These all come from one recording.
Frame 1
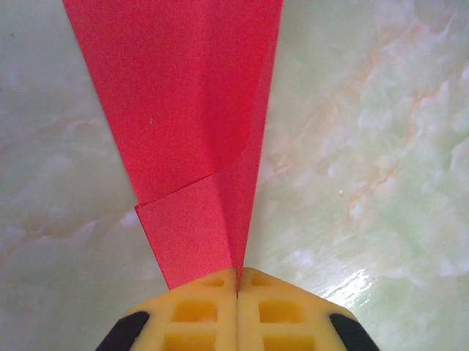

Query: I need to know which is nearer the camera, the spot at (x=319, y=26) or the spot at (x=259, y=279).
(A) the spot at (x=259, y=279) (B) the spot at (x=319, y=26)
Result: A
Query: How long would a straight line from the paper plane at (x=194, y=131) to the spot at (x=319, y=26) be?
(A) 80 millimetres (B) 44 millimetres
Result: A
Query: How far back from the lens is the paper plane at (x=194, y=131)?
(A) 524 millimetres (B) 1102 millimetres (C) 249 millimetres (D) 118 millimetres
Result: D
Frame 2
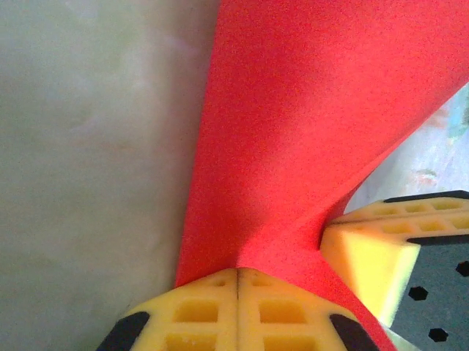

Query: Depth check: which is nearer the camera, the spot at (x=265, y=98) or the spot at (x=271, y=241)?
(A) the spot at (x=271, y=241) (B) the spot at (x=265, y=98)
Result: B
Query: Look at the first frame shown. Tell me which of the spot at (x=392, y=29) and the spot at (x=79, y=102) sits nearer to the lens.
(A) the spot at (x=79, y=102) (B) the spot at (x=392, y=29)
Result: A
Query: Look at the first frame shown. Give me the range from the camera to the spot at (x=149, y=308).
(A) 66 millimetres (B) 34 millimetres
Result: A
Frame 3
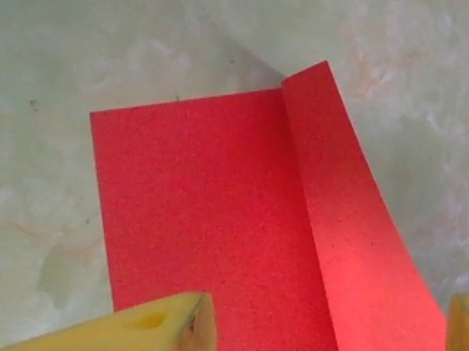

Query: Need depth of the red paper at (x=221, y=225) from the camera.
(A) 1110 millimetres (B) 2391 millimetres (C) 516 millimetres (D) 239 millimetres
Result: D
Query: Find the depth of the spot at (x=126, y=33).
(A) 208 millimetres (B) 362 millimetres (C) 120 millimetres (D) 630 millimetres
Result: A
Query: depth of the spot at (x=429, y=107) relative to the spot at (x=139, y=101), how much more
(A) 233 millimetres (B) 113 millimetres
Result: B
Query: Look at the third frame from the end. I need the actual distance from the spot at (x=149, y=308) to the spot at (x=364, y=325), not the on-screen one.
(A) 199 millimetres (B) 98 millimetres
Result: B
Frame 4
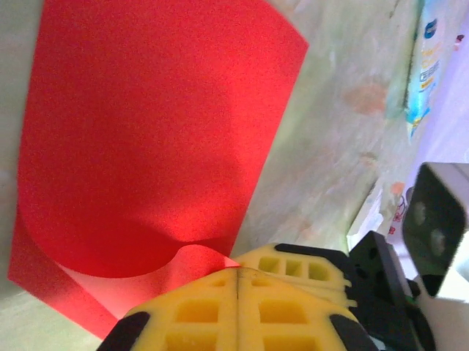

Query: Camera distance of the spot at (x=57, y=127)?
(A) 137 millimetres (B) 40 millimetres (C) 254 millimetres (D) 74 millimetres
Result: D
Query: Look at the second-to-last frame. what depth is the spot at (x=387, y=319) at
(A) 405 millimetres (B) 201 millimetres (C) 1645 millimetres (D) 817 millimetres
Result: B
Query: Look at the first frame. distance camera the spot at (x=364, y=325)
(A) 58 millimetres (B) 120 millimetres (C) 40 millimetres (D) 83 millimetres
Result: B
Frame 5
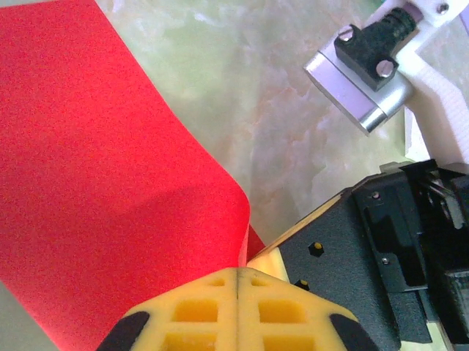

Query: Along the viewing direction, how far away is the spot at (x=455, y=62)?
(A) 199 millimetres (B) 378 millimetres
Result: B
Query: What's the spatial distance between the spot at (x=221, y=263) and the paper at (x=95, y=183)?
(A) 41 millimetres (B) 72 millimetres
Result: B
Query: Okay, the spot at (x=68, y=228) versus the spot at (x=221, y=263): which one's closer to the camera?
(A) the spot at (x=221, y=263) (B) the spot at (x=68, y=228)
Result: B
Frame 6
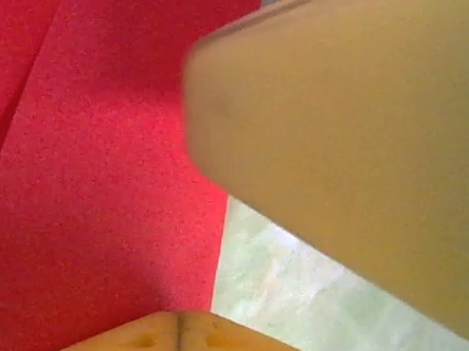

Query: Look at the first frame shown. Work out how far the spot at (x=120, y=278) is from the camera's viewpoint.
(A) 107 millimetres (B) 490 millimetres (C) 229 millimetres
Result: A
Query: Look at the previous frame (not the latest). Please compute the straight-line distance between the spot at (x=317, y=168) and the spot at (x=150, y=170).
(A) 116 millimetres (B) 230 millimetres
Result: A
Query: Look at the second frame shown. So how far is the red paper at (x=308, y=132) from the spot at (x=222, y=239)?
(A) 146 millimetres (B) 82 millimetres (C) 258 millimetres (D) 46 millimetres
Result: D
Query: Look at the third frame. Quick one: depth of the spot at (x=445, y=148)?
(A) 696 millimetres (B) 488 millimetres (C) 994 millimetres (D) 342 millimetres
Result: D
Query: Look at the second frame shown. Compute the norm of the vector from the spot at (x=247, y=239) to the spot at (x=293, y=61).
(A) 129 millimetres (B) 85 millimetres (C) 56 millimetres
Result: C
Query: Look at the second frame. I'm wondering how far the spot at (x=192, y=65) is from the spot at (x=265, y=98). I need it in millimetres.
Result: 23 millimetres.
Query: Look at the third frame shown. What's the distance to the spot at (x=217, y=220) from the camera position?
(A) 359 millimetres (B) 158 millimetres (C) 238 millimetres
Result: C
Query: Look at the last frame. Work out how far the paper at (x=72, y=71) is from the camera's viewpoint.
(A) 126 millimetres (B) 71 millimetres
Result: B
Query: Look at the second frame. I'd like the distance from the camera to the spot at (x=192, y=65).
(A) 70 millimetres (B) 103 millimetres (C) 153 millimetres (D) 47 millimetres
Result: A
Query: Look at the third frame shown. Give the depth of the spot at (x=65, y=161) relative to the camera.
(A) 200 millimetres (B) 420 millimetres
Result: A
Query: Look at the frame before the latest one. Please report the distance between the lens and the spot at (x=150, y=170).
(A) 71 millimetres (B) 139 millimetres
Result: B
